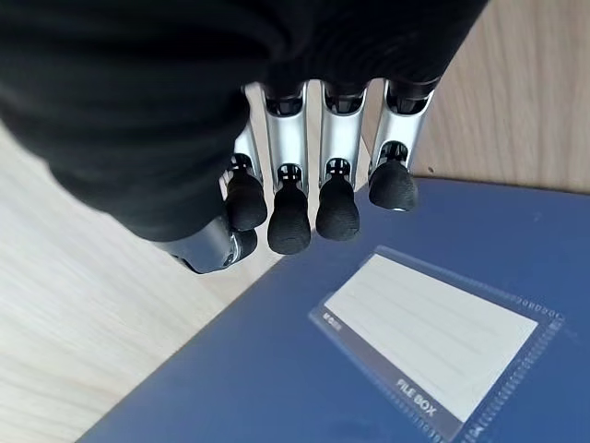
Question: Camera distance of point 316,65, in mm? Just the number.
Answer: 71

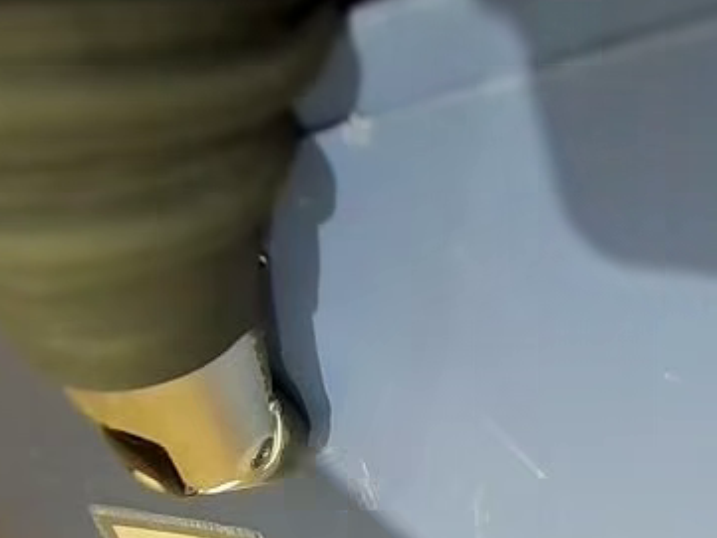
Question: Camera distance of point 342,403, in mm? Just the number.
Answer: 125

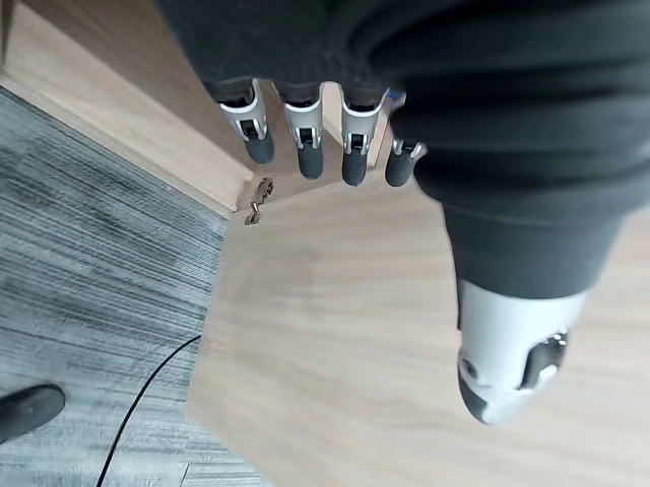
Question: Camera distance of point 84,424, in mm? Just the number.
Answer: 578

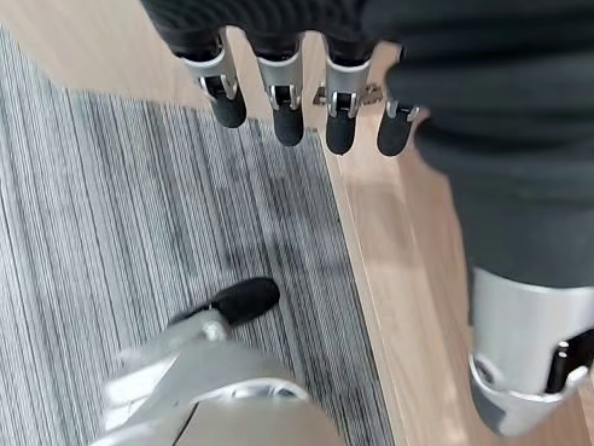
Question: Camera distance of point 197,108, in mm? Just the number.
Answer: 679

